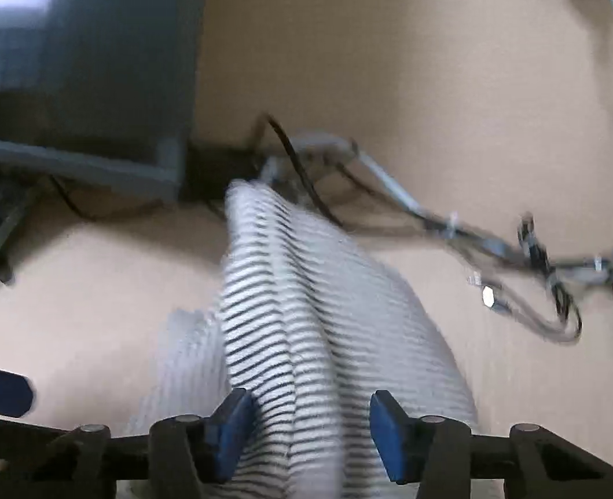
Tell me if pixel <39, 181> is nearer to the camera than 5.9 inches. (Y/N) N
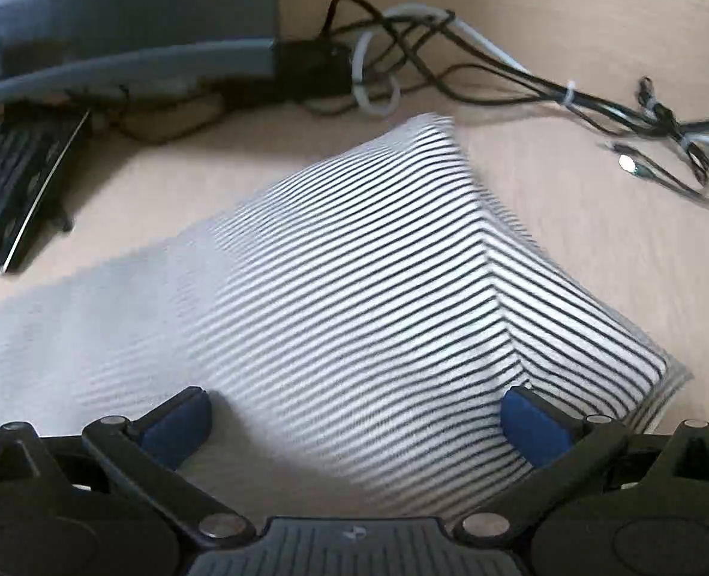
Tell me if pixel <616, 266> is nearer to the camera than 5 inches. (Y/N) N
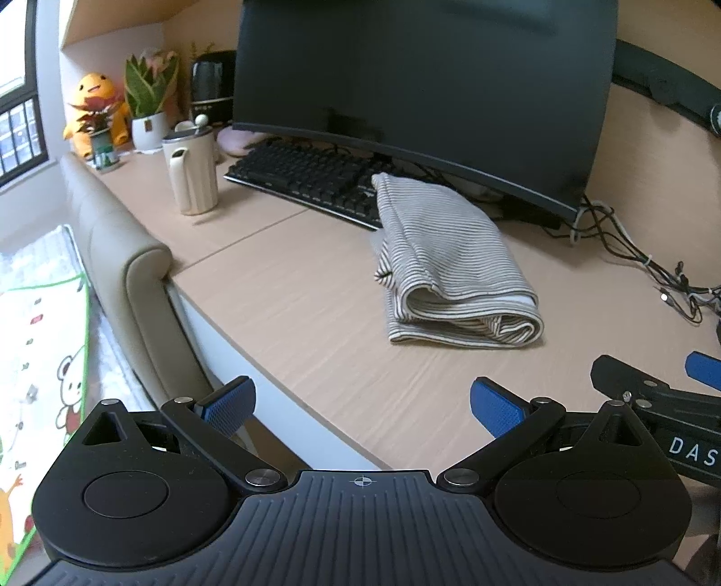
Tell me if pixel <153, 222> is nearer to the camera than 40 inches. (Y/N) Y
